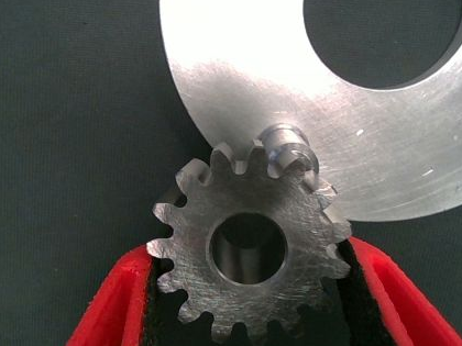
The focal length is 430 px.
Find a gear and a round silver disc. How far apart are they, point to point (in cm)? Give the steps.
Gear: pixel (273, 187), depth ≈ 8.3 cm
Round silver disc: pixel (410, 151), depth ≈ 13.1 cm
Offset in the image plane ≈ 5.1 cm
Depth offset = 13.1 − 8.3 = 4.8 cm
Straight-line distance = √(offset in the image plane² + depth offset²) = √(5.1² + 4.8²) = 7.0 cm
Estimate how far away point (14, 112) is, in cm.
14.3
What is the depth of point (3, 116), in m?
0.143
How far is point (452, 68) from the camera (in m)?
0.125
